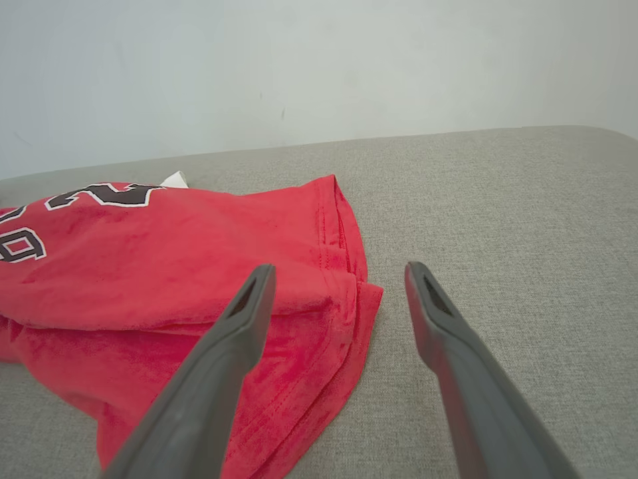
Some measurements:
**Question:** what depth is the bare grey cushion at (557, 233) at
Report lengths in inches.
**Answer:** The estimated depth of the bare grey cushion at (557, 233) from the camera is 8.5 in.

**Question:** Distance of the point at (296, 200) from camera < 17 in?
**Answer:** Yes

**Question:** does the camera sit more than 10 in from the red garment at (179, 266)
**Answer:** No

**Question:** The point at (296, 257): less than 6.4 in from camera?
**Answer:** No

**Question:** What's the camera depth reading for the pale wall at (351, 59) (inches)?
**Answer:** The camera is separated from the pale wall at (351, 59) by 21.8 in.

**Question:** Looking at this photo, what's the depth of the point at (313, 382) (inches)?
**Answer:** Relative to the camera, the point at (313, 382) sits at a depth of 6.4 in.

**Question:** Estimate depth: the point at (389, 357). Report lengths in inches.
**Answer:** The camera depth at the point at (389, 357) is 6.7 in.

**Question:** Which is farther out, the point at (352, 215) or the point at (489, 461)?
**Answer:** Depth comparison of the point at (352, 215) and the point at (489, 461): the farther is the point at (352, 215).

